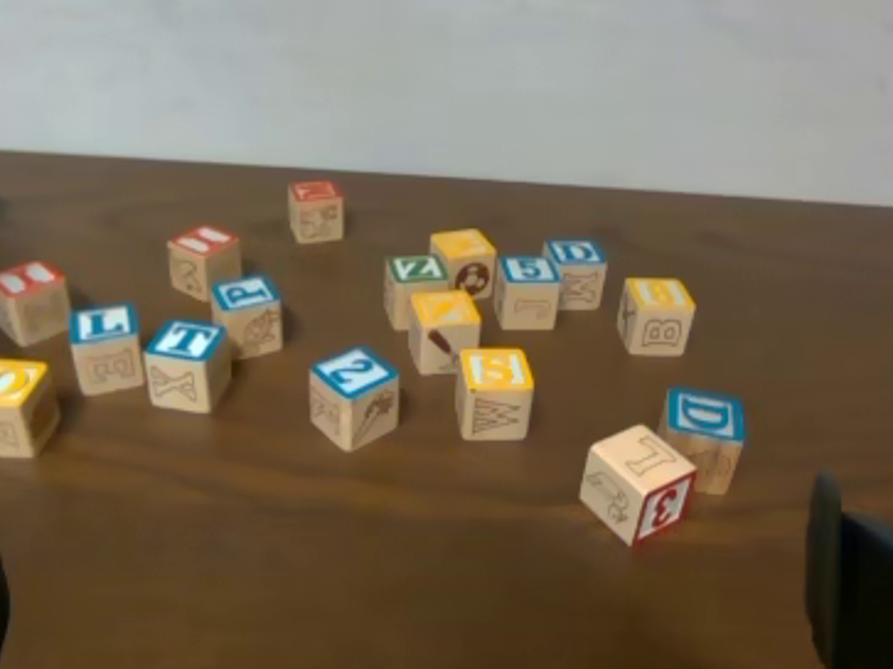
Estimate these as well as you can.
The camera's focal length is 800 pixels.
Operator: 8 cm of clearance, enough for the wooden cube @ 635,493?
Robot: yes
